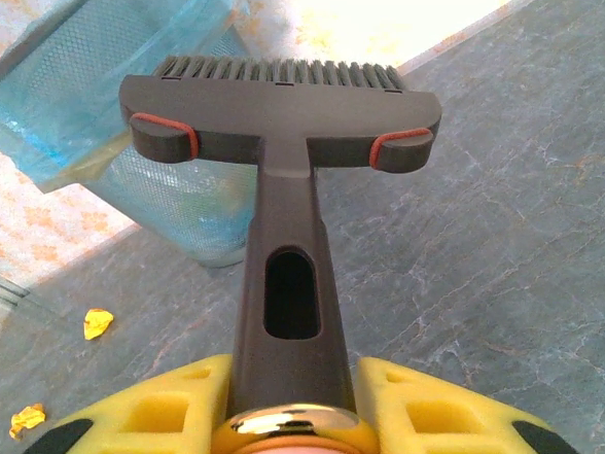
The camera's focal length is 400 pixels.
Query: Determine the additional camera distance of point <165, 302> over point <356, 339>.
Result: 18.0 centimetres
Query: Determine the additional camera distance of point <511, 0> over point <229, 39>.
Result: 13.2 centimetres
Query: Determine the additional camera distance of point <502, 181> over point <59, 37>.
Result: 6.0 centimetres
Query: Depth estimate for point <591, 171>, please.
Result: 29.9 centimetres
